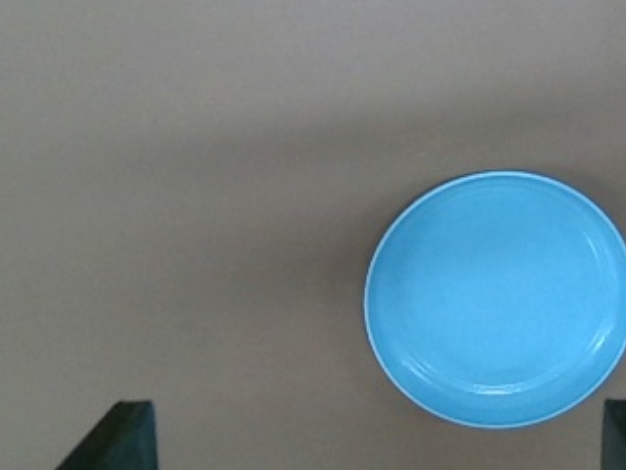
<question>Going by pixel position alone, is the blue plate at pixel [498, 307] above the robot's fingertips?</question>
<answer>yes</answer>
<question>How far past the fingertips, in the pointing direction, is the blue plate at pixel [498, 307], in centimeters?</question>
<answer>39.4 cm</answer>
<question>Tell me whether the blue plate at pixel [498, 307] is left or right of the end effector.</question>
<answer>right</answer>
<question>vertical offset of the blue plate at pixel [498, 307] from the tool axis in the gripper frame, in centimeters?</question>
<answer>10.4 cm down</answer>
